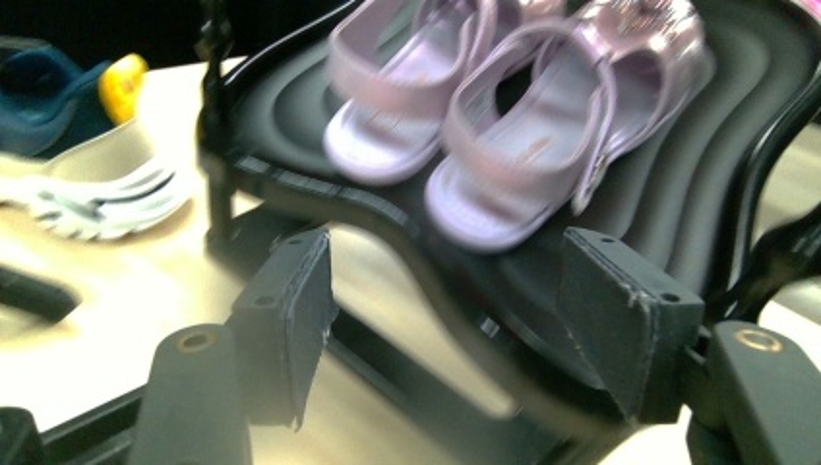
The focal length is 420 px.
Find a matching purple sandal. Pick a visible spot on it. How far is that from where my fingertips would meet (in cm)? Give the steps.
Where the fingertips would meet: at (443, 256), depth ≈ 11.2 cm
Matching purple sandal: at (537, 140), depth ≈ 20.5 cm
Forward = object depth - fingertip depth = 20.5 - 11.2 = 9.3 cm
Right of the fingertips ≈ 5.3 cm
Down from the fingertips ≈ -5.1 cm
Distance = √(forward² + right² + down²) = √(9.3² + 5.3² + (-5.1)²) = 11.9 cm
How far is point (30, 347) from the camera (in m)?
0.220
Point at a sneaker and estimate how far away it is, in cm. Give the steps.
Position in the image: (86, 175)
Edge pixels: (93, 68), (93, 237)
Size in pixels = 237 - 68 = 169 px
Physical size ≈ 10.6 cm
Depth = focal length × physical size / size in pixels = 420 × 10.6 / 169 = 26.3 cm
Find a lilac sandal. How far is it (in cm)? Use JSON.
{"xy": [622, 62], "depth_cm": 20.5}
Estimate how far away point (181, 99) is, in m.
0.446
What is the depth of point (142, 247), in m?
0.285
